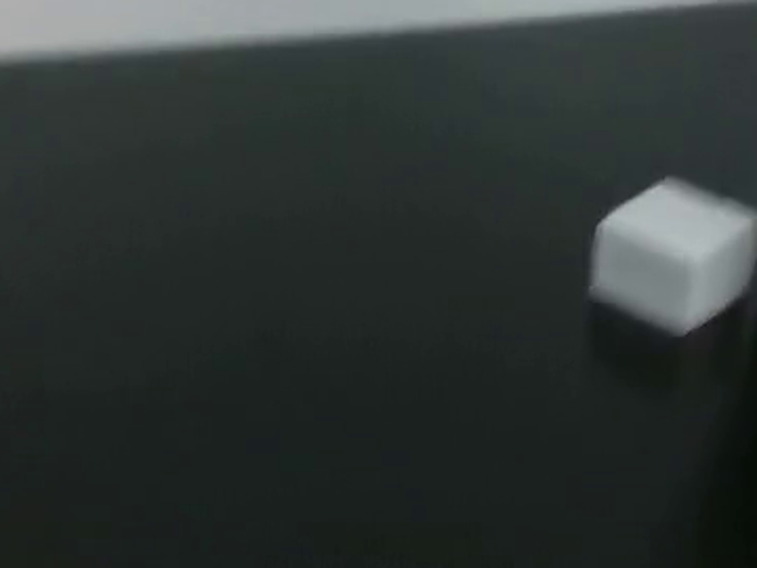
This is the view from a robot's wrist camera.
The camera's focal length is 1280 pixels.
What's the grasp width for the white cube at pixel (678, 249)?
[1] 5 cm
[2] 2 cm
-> [1]
